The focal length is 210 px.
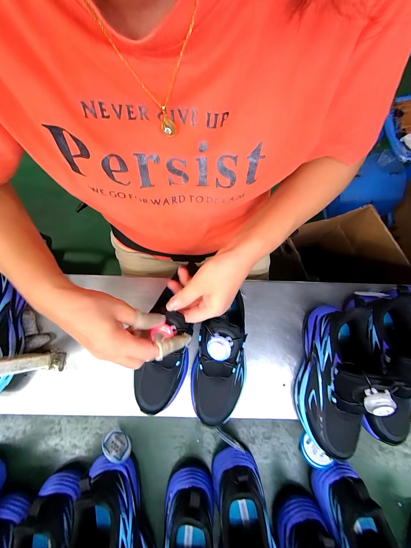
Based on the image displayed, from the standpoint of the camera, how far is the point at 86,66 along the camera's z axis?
138 mm

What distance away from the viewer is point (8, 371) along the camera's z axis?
285mm

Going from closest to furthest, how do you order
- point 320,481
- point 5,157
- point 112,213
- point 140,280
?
point 5,157 < point 112,213 < point 320,481 < point 140,280

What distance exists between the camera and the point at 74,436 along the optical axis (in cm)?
35.8

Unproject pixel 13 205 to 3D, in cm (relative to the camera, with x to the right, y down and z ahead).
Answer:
(-22.4, -8.0, 24.7)

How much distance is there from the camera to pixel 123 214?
0.922 ft

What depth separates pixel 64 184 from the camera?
0.245m

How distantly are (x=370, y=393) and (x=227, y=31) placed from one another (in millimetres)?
365

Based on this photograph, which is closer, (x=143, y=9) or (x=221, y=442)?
(x=143, y=9)

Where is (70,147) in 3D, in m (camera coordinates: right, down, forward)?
(-0.116, -0.109, 0.182)

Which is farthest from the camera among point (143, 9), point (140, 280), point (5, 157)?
point (140, 280)

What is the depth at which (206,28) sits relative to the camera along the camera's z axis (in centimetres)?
12.1

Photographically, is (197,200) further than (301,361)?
No

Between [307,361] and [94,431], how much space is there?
0.381 m

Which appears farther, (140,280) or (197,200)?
(140,280)

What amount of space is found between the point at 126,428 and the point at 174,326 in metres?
0.226

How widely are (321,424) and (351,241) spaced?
0.778 m

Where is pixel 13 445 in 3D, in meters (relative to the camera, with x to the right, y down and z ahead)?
(-0.336, 0.299, 0.370)

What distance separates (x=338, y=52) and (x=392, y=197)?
1381mm

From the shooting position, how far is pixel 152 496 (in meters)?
0.343

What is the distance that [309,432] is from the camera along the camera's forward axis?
333 millimetres

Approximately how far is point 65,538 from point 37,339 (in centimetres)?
27.3

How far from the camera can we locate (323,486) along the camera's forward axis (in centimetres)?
32.3
